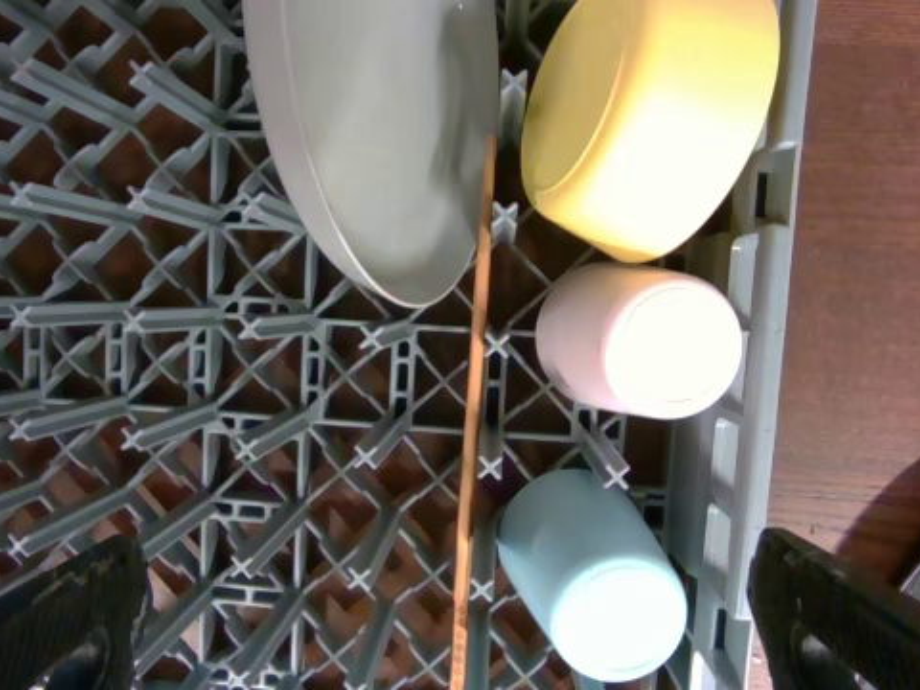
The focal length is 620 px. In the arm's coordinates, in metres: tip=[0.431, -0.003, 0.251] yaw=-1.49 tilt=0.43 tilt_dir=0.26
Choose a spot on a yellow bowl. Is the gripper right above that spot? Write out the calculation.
Yellow bowl: pixel (650, 96)
Spot straight below the gripper: (488, 394)
Error right in the picture: about 0.055 m
Error up in the picture: about 0.112 m
Picture right, in the arm's axes = (cos(yaw), sin(yaw)) = (cos(-1.49), sin(-1.49)) = (0.081, -0.997)
Picture up, in the arm's axes = (-sin(yaw), cos(yaw)) = (0.997, 0.081)
Move = error right * picture right + error up * picture up = 0.055 * (0.081, -0.997) + 0.112 * (0.997, 0.081) = (0.116, -0.046) m
Target = tip + move = (0.431, -0.003) + (0.116, -0.046) = (0.547, -0.049) m
Length of the move = sqrt(0.116^2 + (-0.046)^2) = 0.125 m
Lined up (within 0.02 m)? 0.125 >= 0.02, so no
